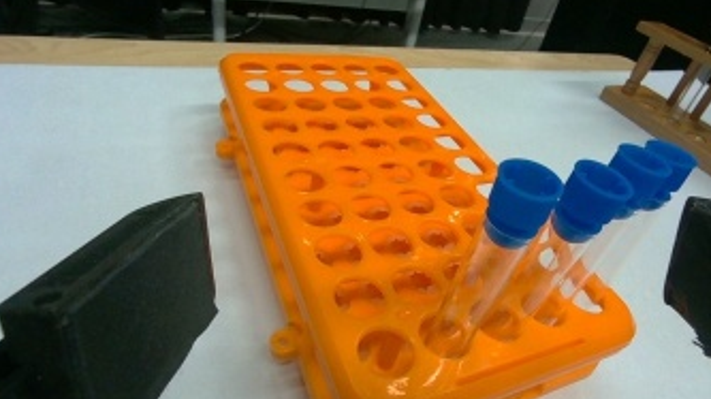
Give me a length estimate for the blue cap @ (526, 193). 0.8 inches
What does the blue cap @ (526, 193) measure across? 0.6 inches
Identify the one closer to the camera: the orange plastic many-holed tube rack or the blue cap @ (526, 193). The blue cap
